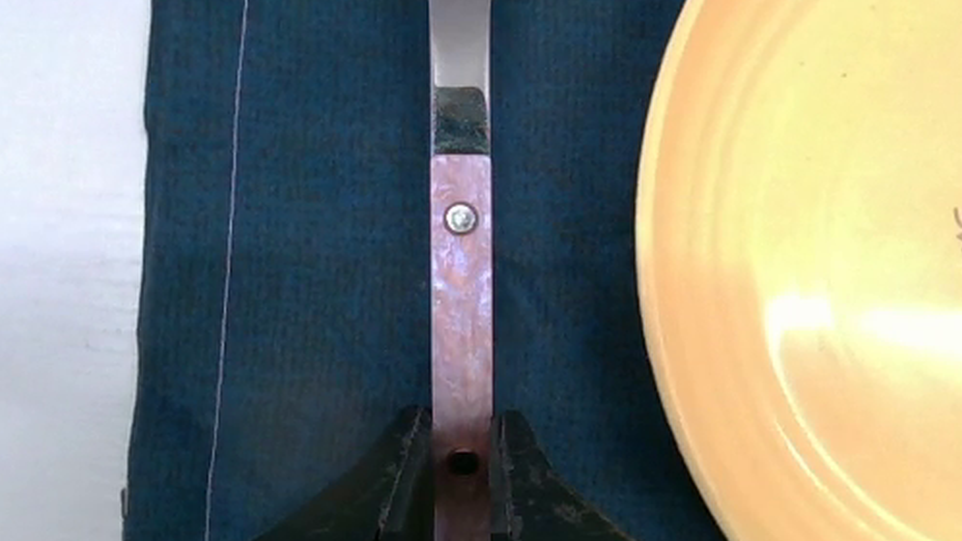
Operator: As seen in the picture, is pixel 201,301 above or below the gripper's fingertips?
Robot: In the picture, pixel 201,301 is above the gripper's fingertips.
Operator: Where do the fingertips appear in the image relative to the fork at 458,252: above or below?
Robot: The fingertips appear below the fork at 458,252 in the image.
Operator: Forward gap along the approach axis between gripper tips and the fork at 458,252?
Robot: About 23 mm, forward only.
